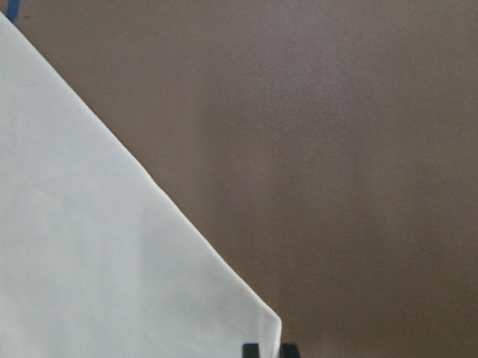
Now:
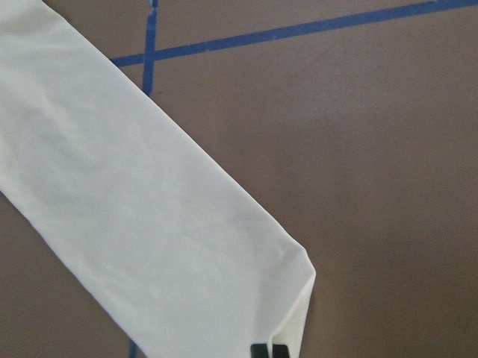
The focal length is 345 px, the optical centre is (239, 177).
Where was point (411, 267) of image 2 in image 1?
[296, 222]
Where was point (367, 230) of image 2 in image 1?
[248, 178]
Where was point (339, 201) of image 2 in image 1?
[219, 143]
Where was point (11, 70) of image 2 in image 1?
out of view
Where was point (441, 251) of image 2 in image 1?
[331, 203]
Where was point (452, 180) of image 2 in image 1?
[353, 116]
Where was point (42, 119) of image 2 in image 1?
out of view
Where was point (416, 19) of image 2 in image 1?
out of view
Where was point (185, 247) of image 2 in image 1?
[35, 202]
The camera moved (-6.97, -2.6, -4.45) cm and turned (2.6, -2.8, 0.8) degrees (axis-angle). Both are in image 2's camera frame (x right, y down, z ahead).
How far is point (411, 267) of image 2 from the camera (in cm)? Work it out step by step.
Same point in image 1: (296, 222)
Lens distortion: small
With the camera's turn undone = (296, 222) rotated by (-2.6, 2.8, -0.8) degrees = (315, 238)
Disparity in x = 315 - 411 = -96 px
Pixels from centre = 315 - 239 = 76 px
Depth = (focal length * move right - pixels from centre * move ahead) / disparity = (345 * (-6.97) - 76 * (-4.45)) / (-96) = (-2404.65 - (-338.2)) / (-96) = -2066.45 / (-96) = 21.5 cm
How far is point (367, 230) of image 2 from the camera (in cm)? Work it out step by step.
Same point in image 1: (248, 178)
Lens distortion: small
With the camera's turn undone = (248, 178) rotated by (-2.6, 2.8, -0.8) degrees = (265, 193)
Disparity in x = 265 - 367 = -102 px
Pixels from centre = 265 - 239 = 26 px
Depth = (focal length * move right - pixels from centre * move ahead) / disparity = (345 * (-6.97) - 26 * (-4.45)) / (-102) = (-2404.65 - (-115.7)) / (-102) = -2288.95 / (-102) = 22.4 cm
